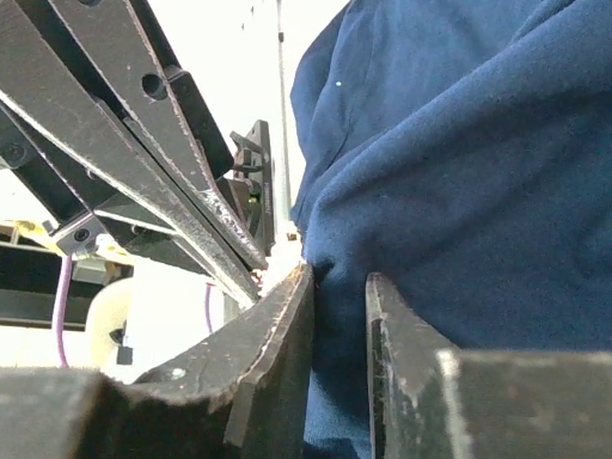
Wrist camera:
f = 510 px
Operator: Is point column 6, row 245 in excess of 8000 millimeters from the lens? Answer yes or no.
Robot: no
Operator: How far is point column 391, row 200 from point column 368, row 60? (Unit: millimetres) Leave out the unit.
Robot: 202
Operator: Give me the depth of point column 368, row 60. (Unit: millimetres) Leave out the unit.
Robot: 318
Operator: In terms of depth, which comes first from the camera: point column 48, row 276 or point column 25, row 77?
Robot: point column 25, row 77
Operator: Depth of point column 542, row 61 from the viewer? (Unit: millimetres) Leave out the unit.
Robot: 138
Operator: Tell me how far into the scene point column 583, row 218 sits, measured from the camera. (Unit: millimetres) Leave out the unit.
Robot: 163
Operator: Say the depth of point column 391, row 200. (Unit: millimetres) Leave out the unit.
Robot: 142
